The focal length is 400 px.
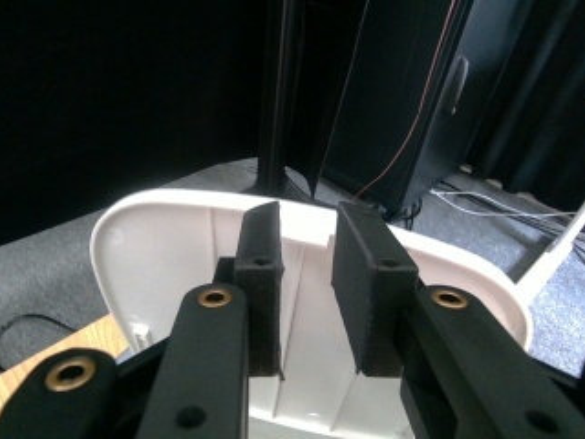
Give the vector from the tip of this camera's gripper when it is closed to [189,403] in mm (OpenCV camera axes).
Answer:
(-15, 17, -63)

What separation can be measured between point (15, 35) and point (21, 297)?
779 mm

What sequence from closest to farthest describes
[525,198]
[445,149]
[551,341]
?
1. [551,341]
2. [445,149]
3. [525,198]

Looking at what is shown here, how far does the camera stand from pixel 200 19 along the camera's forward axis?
122.2 centimetres

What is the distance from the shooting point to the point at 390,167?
5.158 ft

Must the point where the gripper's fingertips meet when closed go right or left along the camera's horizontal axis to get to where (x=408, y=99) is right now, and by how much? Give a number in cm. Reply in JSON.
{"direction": "right", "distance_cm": 38.4}

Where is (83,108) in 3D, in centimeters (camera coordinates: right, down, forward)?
(-60.0, -31.7, 109.7)

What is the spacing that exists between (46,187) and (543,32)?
6.269 ft

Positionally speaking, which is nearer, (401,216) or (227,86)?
(227,86)

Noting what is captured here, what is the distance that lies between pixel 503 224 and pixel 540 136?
16.35 inches

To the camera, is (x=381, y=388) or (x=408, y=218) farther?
(x=408, y=218)

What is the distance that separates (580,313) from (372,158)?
0.916m

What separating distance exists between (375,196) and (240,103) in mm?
673

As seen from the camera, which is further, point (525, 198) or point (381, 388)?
point (525, 198)

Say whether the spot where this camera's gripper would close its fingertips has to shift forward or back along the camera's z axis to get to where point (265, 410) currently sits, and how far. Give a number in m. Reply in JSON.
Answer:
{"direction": "forward", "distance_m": 0.109}

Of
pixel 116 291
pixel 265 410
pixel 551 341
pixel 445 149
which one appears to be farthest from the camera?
pixel 445 149

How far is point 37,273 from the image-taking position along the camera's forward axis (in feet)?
4.203

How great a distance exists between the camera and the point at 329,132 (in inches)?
59.57

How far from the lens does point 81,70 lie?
103.9cm

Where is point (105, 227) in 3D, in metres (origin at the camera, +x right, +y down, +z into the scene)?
(-0.070, 0.003, 0.144)

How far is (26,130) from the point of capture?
101.8cm

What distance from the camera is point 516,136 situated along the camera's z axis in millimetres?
1920

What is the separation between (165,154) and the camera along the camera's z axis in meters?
1.408

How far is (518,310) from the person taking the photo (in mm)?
120

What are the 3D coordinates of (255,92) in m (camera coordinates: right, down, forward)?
(-0.149, -0.500, 1.555)

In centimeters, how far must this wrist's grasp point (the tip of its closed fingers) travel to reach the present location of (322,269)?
2.2

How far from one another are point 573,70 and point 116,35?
169.3 centimetres
